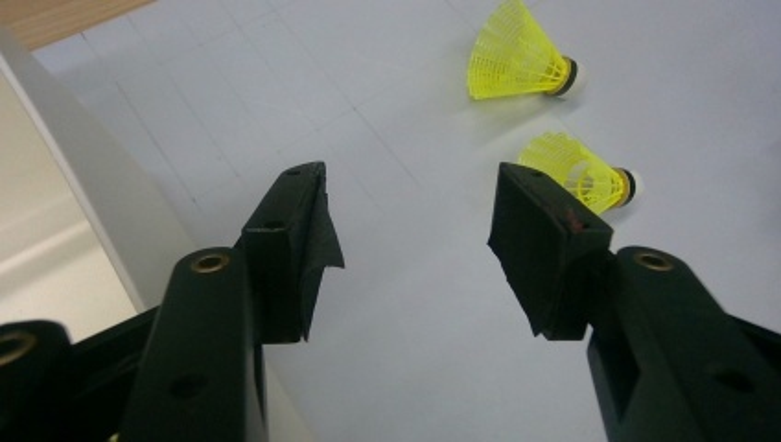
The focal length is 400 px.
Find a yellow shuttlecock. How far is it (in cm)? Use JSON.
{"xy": [603, 186], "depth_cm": 22.9}
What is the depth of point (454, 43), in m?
0.305
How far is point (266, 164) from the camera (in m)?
0.257
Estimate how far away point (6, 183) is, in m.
0.208
